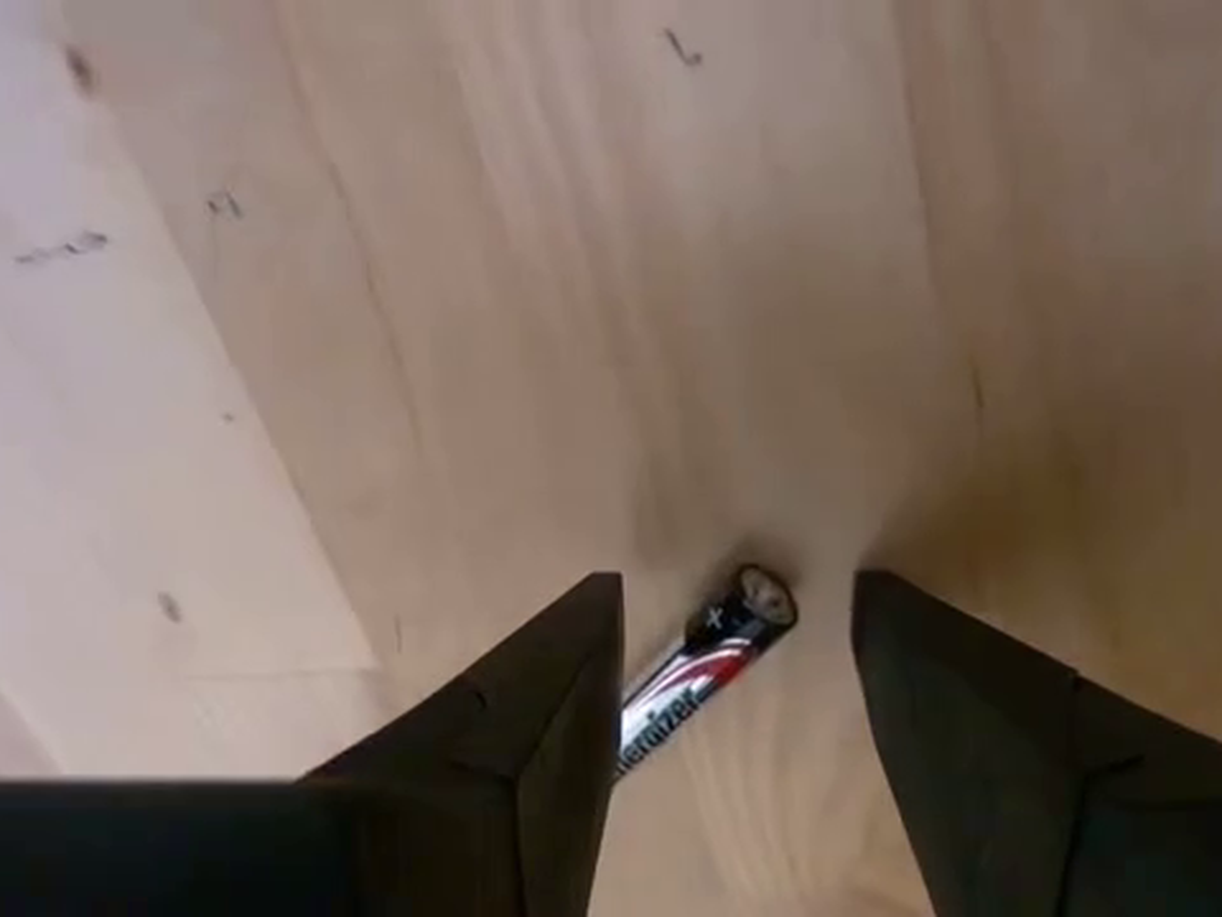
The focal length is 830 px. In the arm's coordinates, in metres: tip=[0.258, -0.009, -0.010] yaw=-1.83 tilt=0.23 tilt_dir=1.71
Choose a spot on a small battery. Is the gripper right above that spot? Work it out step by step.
Small battery: pixel (742, 622)
Where the gripper would land: (760, 610)
Gap right in the picture ≈ -0.001 m
Gap up in the picture ≈ 0.002 m
Picture right, in the arm's axes = (cos(yaw), sin(yaw)) = (cos(-1.83), sin(-1.83)) = (-0.256, -0.967)
Picture up, in the arm's axes = (-sin(yaw), cos(yaw)) = (0.967, -0.256)
Move = gap right × picture right + gap up × picture up = -0.001 × (-0.256, -0.967) + 0.002 × (0.967, -0.256) = (0.002, 0.000) m
Target = tip + move = (0.258, -0.009) + (0.002, 0.000) = (0.260, -0.009) m
Length of the move = √(0.002² + 0.000²) = 0.002 m
Lined up (within 0.02 m)? 0.002 < 0.02, so yes
